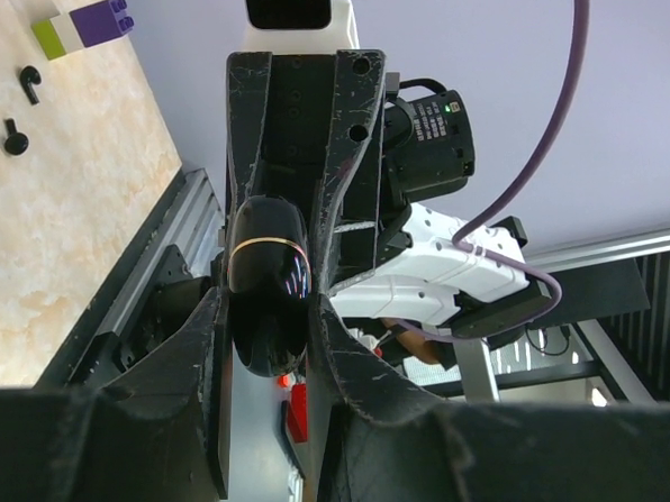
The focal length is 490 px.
The tiny black earbud at x=30, y=79: left or right of the hand?
A: right
B: left
B
0.6 m forward along the gripper axis — would that still leave it short of the tiny black earbud at x=30, y=79?
A: No
B: Yes
A
